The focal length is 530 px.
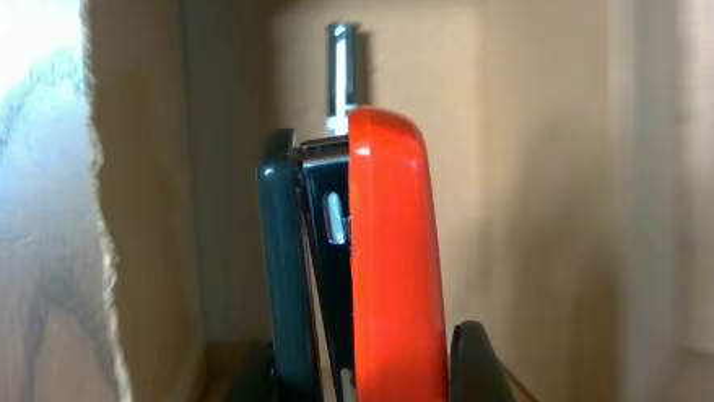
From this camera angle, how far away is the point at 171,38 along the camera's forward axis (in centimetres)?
20.7

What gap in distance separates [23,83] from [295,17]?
0.384 feet

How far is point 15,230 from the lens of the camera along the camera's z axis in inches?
8.84

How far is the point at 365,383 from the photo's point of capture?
7.1 centimetres

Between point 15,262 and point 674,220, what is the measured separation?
0.305m

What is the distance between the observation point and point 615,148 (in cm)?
15.1

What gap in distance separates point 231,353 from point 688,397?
0.231 metres

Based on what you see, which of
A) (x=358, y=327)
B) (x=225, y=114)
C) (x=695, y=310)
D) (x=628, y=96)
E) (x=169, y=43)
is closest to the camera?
(x=358, y=327)

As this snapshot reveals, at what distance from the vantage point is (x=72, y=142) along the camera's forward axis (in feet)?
0.731

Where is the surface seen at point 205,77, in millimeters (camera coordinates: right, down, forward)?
(-65, -53, 224)

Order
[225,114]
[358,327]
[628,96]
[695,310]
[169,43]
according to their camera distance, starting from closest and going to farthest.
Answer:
[358,327] → [628,96] → [169,43] → [225,114] → [695,310]

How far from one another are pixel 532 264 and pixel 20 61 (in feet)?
0.735

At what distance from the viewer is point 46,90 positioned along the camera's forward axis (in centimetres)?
21.9

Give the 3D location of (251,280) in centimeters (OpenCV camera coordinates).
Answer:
(-4.7, 3.5, 23.6)

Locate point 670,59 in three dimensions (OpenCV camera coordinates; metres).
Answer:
(0.148, -0.067, 0.245)

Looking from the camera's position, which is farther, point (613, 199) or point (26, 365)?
point (26, 365)

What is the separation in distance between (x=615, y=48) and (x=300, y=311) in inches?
4.89

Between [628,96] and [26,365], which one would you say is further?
[26,365]

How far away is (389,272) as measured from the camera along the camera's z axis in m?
0.071

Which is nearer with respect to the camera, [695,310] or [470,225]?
[470,225]

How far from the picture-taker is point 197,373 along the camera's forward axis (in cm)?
21.6

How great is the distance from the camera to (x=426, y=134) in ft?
0.775

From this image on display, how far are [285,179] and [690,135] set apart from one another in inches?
9.82
